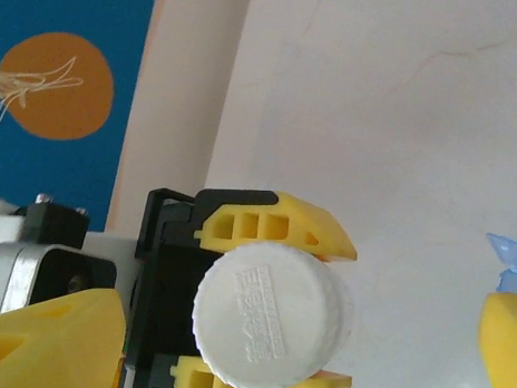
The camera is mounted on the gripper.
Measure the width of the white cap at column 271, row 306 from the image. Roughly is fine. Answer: 4 cm
